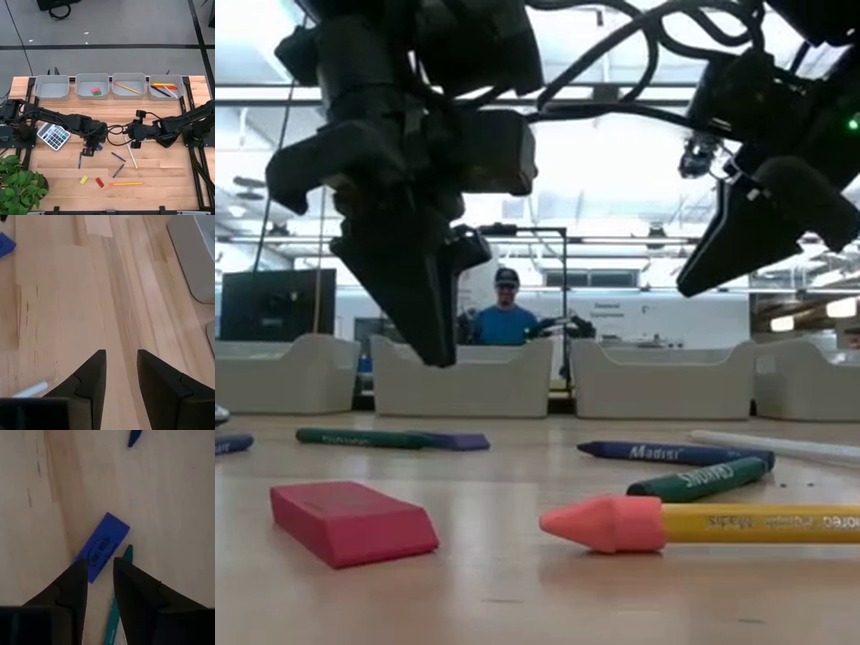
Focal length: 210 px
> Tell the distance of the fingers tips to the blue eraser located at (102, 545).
Around 0.040 m.
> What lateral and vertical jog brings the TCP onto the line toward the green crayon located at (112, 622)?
0.011 m right, 0.062 m down.
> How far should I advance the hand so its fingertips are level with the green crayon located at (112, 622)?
Around 0.026 m.
